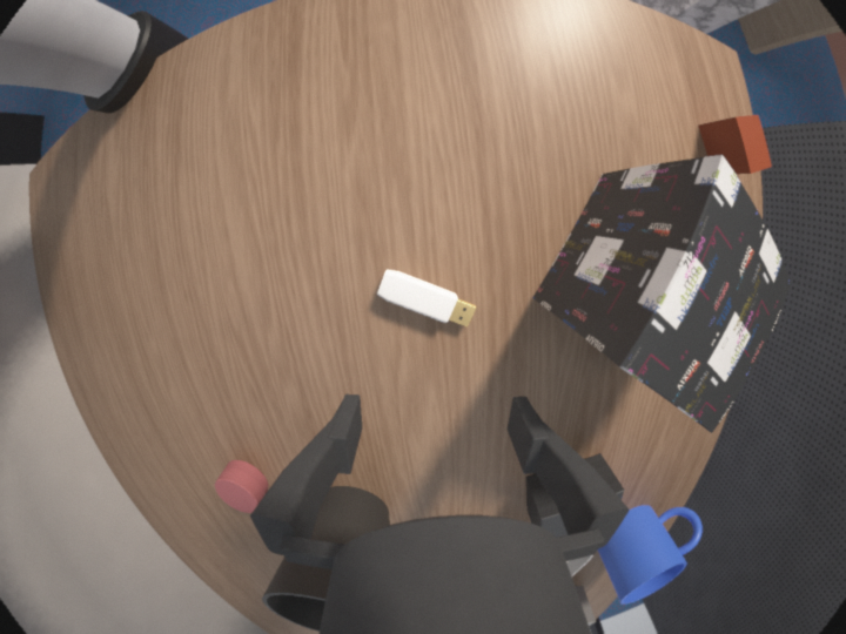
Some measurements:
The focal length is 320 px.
fingers to the mug at column 645, row 552 how far
(in mm) 275
What lateral offset do the fingertips have to make up to be aligned with the block at column 727, row 146? (in mm) Positive means left. -199
Is it a move to the right to line the TCP up with the box at column 672, row 281? Reply YES or NO. YES
left or right for point column 299, row 216 left
Camera-to-block at column 727, row 146 range? (in mm) 118
